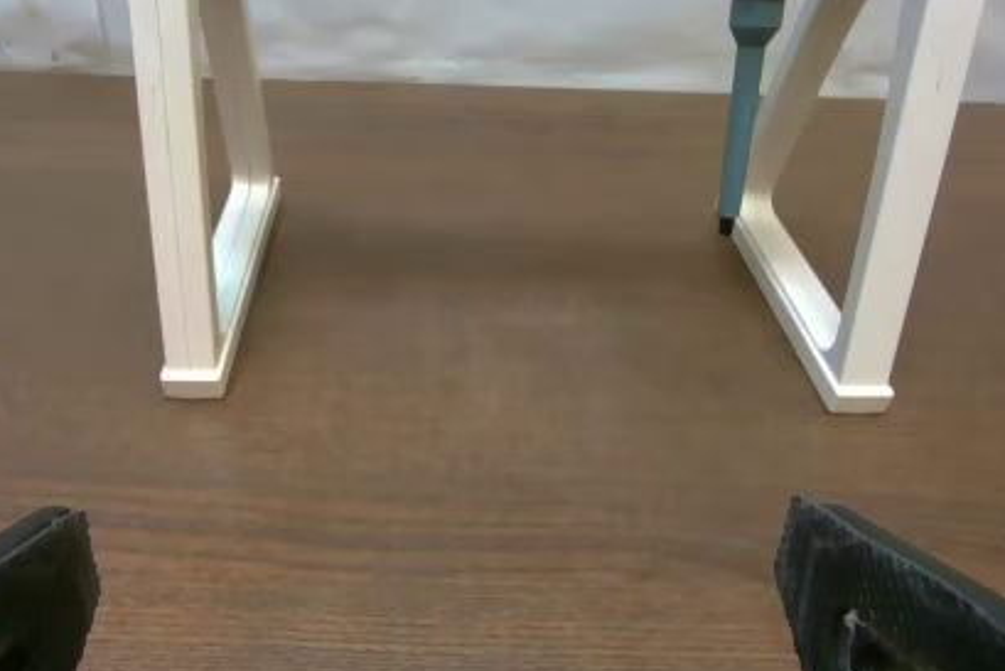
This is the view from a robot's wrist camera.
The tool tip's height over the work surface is 0.165 meters.
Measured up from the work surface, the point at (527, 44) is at 0.031 meters.
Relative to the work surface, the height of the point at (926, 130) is 0.123 meters.
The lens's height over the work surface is 0.248 meters.
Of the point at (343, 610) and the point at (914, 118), the point at (914, 118) is higher.
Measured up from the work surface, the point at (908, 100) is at 0.133 meters.
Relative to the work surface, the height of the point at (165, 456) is 0.000 meters.
